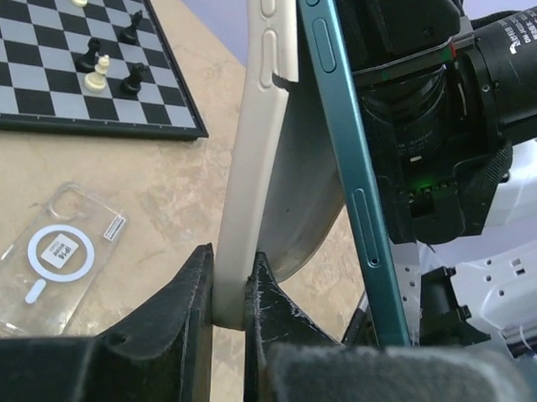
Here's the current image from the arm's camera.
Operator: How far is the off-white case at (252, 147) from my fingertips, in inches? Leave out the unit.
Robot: 2.2
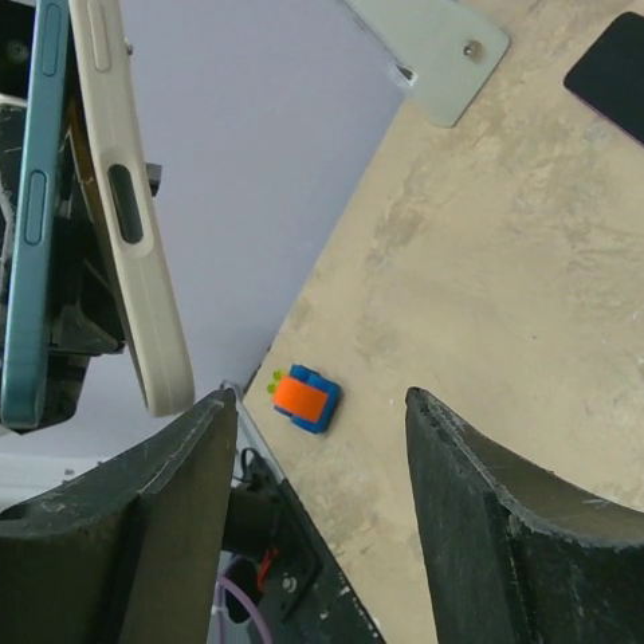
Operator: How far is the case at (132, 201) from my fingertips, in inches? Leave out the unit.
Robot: 2.8
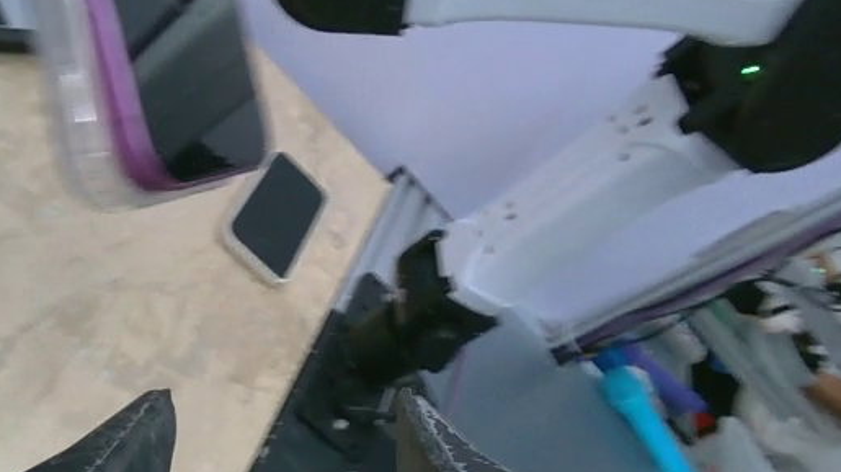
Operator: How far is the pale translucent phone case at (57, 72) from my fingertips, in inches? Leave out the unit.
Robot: 3.1
